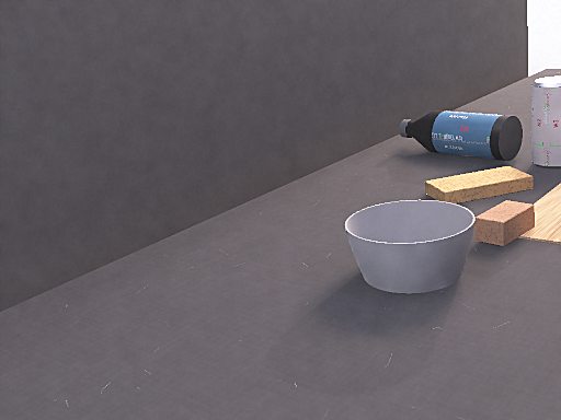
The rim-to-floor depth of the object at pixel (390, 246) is 5.1 cm.
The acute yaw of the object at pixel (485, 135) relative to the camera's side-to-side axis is 47°.
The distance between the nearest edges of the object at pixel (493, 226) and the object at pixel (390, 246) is 4.2 cm.
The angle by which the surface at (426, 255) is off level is 78°.
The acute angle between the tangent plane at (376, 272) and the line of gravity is 17°.
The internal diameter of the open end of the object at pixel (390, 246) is 12.6 cm.
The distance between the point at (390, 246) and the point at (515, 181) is 34.9 cm.
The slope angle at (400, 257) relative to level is 78°.
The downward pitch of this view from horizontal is 18°.
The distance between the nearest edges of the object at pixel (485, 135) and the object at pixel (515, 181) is 6.6 cm.
